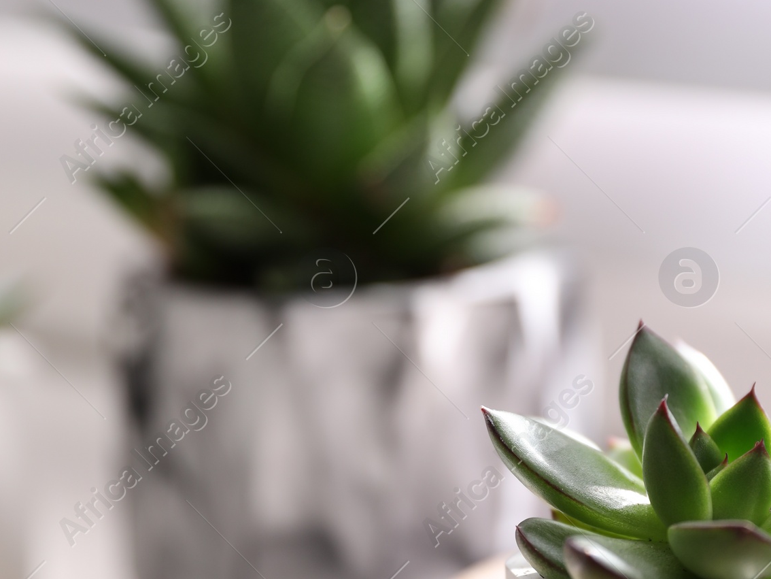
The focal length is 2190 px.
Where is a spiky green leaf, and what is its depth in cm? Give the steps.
Pixel: (572, 476)
Opposite edges: (481, 411), (664, 537)
Span in the image = sqrt((664 - 481)^2 + (537 - 411)^2) = 222 px
Actual span ≈ 3.8 cm
Depth = focal length * actual span / span in the image = 2190 * 3.8 / 222 = 37.5 cm
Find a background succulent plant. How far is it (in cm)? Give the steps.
Pixel: (323, 110)
Opposite edges: (93, 110), (548, 86)
Span in the image = sqrt((548 - 93)^2 + (110 - 86)^2) = 456 px
Actual span ≈ 10.3 cm
Depth = focal length * actual span / span in the image = 2190 * 10.3 / 456 = 49.5 cm
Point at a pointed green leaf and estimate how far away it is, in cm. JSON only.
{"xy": [391, 1], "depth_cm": 49.4}
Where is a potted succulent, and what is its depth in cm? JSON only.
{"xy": [323, 293], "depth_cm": 49.2}
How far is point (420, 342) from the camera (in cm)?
48.3
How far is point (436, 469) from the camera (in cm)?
49.2
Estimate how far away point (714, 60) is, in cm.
58.1
